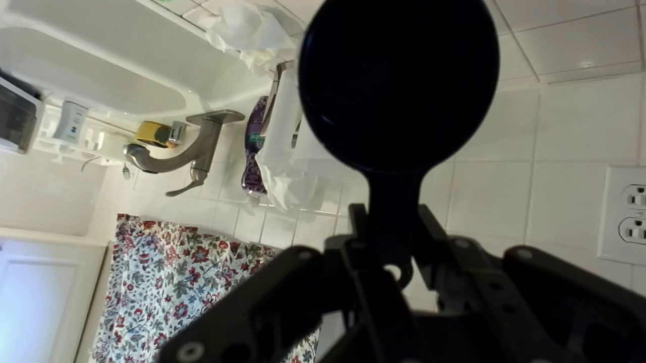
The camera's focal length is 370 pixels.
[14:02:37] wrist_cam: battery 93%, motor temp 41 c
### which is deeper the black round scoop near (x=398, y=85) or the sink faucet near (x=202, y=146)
the sink faucet

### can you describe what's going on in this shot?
it's a sideways view of a kitchen sink area with white tiled surfaces. a black gripper is holding a dark round utensil in front of the camera. there's a metal faucet, some clear plastic and a floral fabric around it.

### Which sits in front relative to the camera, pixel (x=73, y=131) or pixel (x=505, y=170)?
pixel (x=505, y=170)

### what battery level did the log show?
93%

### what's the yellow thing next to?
it's next to the faucet, by the edge of the sink.

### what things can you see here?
a black gripper, a black round utensil, a white sink, a faucet, something yellow, clear plastic, a purple patterned item, floral fabric, white tiles and a wall outlet.

